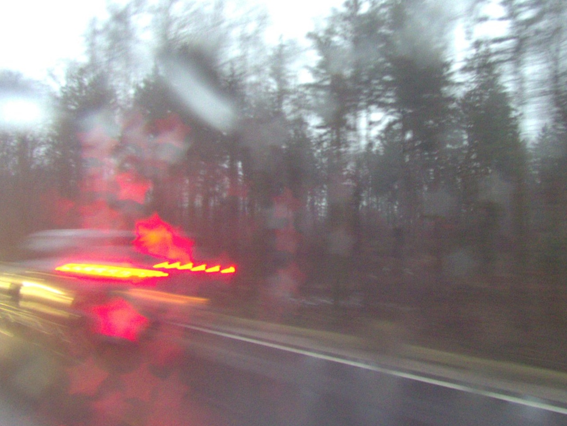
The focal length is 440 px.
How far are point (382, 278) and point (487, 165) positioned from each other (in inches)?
188

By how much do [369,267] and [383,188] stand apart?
11223 mm

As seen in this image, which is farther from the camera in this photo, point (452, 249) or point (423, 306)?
point (452, 249)

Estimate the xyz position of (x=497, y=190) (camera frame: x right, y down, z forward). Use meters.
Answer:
(5.65, -0.59, 11.37)

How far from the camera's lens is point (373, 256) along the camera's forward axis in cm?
1168

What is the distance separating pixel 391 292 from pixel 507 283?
2.77m

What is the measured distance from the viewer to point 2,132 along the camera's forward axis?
39366mm

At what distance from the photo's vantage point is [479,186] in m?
12.7

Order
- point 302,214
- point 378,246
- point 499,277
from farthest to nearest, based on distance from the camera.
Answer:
point 302,214 → point 378,246 → point 499,277

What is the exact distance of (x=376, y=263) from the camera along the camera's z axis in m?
11.6

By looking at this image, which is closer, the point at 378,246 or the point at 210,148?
the point at 378,246

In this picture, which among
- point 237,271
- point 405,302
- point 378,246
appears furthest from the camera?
point 378,246

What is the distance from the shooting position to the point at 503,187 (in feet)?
38.6

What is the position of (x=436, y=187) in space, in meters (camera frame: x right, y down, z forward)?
(5.96, -0.94, 16.97)

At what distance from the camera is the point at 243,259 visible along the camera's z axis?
453 centimetres

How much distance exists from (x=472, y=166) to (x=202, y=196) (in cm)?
1652

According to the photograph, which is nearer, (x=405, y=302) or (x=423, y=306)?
(x=405, y=302)

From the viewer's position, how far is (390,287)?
1135 centimetres

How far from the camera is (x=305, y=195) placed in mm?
34758

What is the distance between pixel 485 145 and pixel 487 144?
4.49ft

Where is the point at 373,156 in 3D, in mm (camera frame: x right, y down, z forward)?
(3615, -2166, 17511)

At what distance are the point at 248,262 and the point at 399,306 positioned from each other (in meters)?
7.79

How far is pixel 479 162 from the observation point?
1323 cm
